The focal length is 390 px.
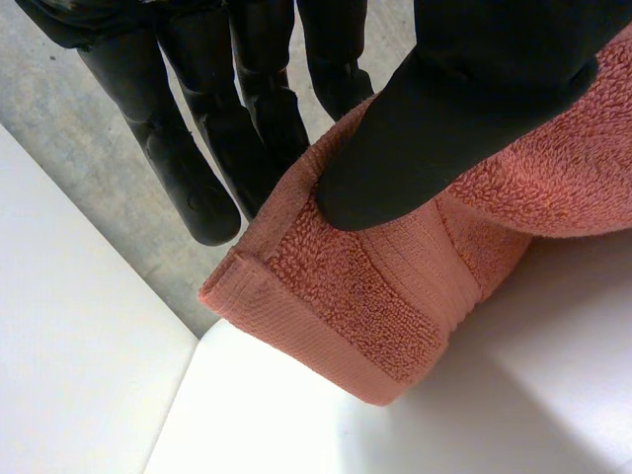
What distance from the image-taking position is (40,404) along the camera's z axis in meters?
0.339

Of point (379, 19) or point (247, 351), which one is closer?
point (247, 351)

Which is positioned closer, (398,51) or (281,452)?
(281,452)

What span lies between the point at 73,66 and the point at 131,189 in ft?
0.640

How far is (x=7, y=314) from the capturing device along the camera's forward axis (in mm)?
374

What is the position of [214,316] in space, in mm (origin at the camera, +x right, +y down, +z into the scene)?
(-178, 133, 674)

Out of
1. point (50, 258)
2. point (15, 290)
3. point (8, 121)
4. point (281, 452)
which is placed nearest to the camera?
point (281, 452)

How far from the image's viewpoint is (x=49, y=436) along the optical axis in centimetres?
32.6

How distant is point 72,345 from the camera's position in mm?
414

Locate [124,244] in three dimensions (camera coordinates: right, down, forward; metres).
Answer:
(-0.315, 0.007, 0.632)

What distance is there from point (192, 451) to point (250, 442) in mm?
85

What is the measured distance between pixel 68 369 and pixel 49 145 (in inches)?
14.89

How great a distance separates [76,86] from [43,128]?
3.25 inches

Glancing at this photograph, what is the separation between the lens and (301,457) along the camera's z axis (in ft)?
0.779

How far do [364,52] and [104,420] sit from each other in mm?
601

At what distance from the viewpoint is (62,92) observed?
578mm

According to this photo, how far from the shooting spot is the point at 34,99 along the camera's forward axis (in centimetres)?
57.6

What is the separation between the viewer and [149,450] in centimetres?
39.5

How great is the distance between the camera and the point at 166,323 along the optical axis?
1.979 feet

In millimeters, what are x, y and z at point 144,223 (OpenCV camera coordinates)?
(-281, -27, 629)

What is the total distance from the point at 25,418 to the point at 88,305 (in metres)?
0.177

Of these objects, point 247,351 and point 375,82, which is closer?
point 247,351

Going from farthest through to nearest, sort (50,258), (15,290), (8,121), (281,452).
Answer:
(8,121)
(50,258)
(15,290)
(281,452)
